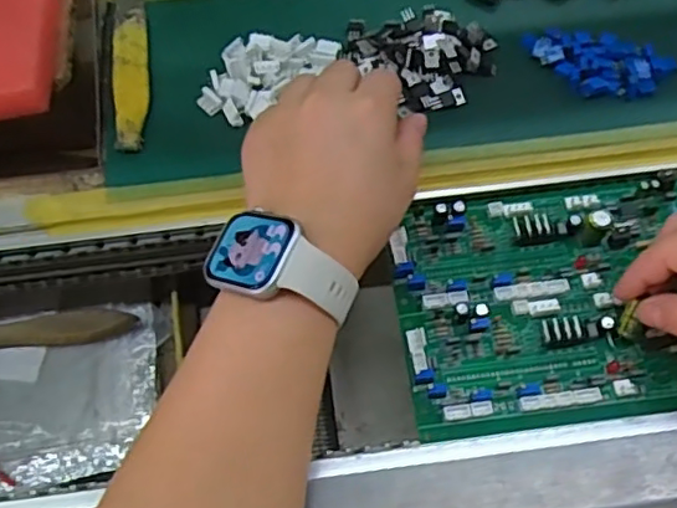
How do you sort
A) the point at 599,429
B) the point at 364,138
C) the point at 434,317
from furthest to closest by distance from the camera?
the point at 434,317
the point at 599,429
the point at 364,138

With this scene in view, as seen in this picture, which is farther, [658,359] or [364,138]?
[658,359]

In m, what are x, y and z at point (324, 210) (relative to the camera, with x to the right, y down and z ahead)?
(-0.006, -0.019, 0.303)

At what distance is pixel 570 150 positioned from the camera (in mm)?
405

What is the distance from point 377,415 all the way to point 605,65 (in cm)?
26.0

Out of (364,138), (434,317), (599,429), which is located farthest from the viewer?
(434,317)

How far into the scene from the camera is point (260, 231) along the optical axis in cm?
29.8

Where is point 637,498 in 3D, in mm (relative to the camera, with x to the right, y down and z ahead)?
(138, 112, 321)

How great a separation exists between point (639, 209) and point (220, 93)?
25.2 cm

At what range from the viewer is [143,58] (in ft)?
1.45

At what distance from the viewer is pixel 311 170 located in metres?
0.31

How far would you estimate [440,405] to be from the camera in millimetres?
352

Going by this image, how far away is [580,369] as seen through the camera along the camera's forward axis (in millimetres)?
360

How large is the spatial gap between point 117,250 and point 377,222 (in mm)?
169

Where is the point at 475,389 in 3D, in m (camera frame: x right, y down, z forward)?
(0.069, 0.069, 0.356)

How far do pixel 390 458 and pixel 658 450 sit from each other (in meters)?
0.13

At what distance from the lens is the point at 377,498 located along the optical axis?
32.4 cm

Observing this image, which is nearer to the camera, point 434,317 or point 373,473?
point 373,473

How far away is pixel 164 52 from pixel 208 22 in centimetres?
3.6

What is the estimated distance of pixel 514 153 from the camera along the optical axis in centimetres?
40.2

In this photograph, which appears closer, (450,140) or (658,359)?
(658,359)

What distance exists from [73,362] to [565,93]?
348 mm

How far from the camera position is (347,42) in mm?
447
